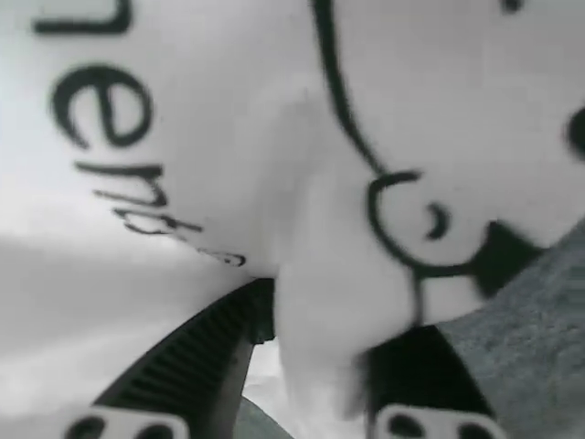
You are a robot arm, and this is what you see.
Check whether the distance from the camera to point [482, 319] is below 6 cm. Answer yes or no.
no
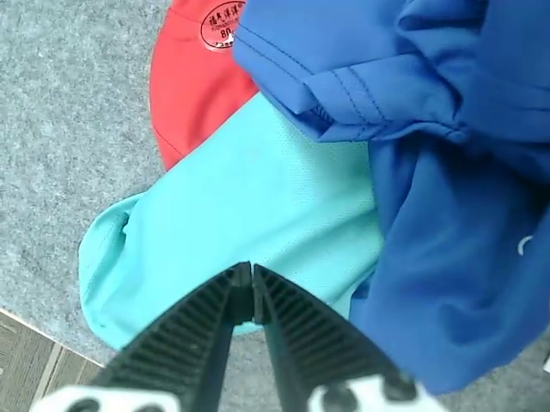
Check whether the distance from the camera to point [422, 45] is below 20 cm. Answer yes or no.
yes
